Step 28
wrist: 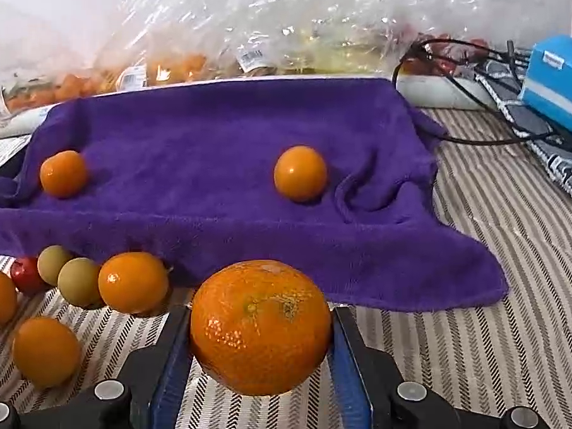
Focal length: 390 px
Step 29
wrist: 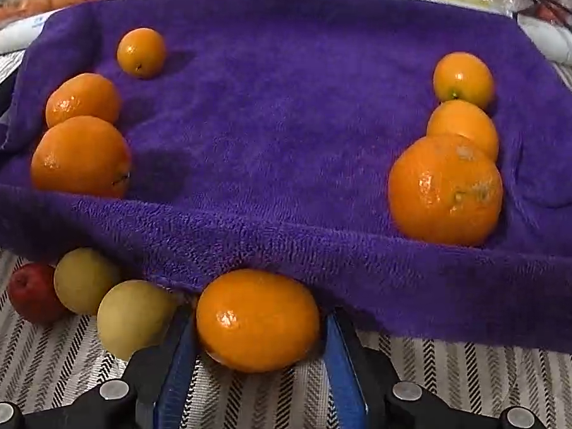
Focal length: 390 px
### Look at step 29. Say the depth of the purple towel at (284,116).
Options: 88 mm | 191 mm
191 mm

